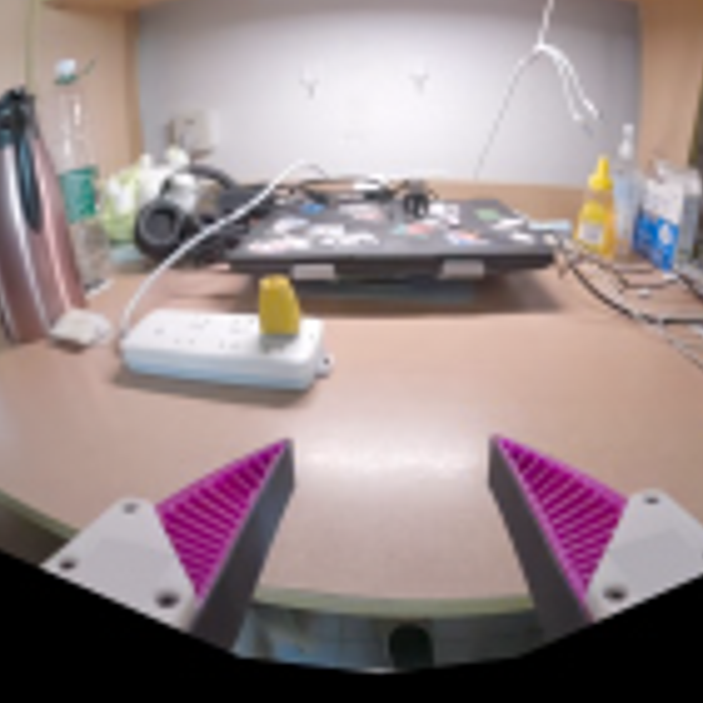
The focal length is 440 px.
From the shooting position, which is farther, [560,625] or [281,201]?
[281,201]

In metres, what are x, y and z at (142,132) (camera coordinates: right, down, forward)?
(-0.485, -0.468, 0.809)

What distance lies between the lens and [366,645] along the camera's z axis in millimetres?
797

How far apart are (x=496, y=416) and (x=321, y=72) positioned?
739 mm

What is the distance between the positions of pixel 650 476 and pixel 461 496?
0.132 meters

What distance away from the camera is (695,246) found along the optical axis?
0.486 meters

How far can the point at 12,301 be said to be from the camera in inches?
14.66

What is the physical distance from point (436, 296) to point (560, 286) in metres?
0.163

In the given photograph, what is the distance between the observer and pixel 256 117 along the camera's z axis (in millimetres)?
782

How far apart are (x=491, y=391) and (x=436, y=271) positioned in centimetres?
15.9

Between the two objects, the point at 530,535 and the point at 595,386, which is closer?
the point at 530,535

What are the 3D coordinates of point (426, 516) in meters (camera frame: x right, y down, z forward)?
(0.041, 0.097, 0.238)

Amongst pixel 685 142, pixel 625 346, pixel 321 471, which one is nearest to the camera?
pixel 321 471

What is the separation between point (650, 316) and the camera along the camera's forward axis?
392 mm

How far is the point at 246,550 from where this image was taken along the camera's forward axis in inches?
4.20

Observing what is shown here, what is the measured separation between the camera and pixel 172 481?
0.261m

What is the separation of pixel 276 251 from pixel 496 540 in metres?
0.348

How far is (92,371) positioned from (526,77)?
2.849ft

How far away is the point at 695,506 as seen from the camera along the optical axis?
7.85 inches

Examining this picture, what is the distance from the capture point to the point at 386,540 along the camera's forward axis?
0.225 m

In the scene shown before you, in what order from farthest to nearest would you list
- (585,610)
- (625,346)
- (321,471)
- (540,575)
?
(625,346), (321,471), (540,575), (585,610)

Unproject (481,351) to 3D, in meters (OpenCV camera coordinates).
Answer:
(0.115, 0.002, 0.380)

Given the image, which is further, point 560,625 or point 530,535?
point 530,535
